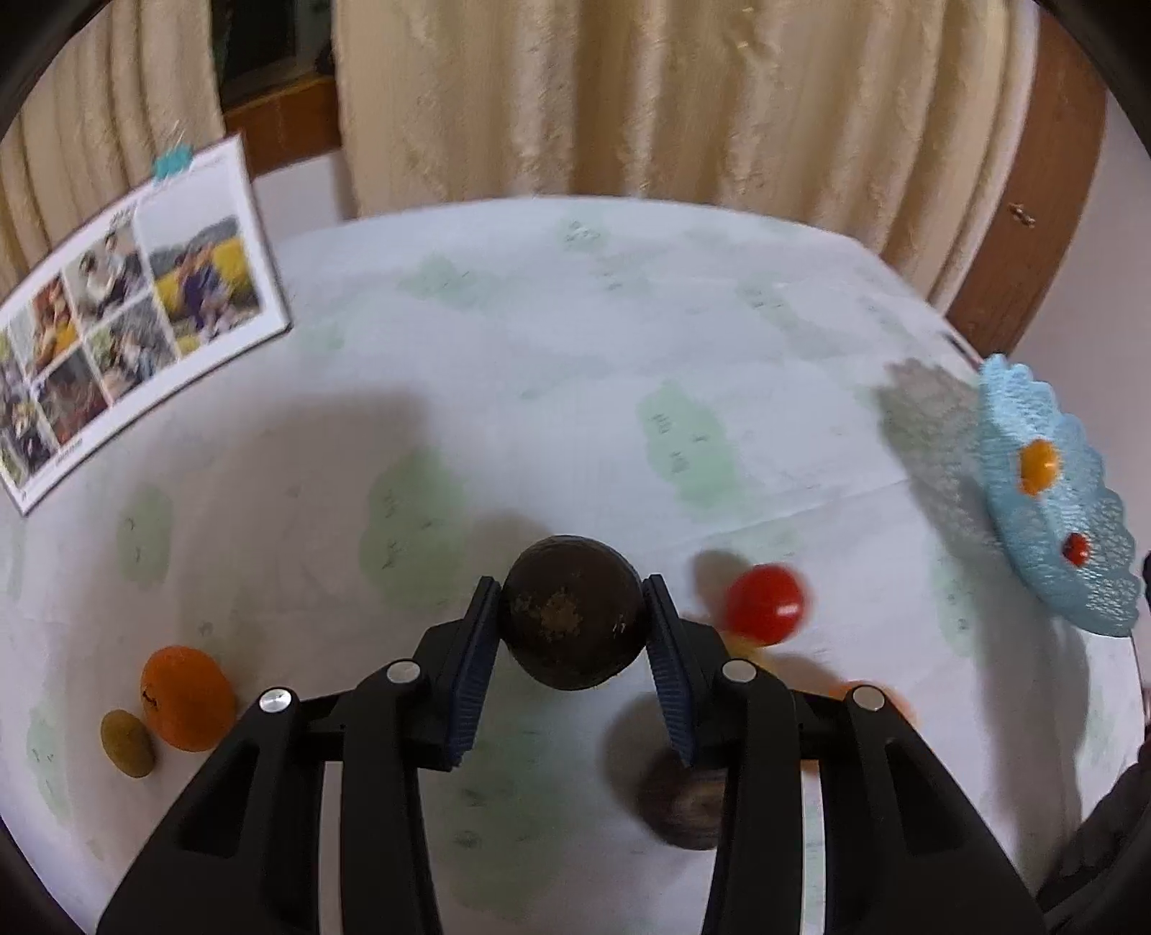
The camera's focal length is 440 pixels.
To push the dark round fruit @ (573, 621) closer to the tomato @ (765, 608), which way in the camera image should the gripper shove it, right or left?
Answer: right
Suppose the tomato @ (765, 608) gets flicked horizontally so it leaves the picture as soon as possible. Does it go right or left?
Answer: right
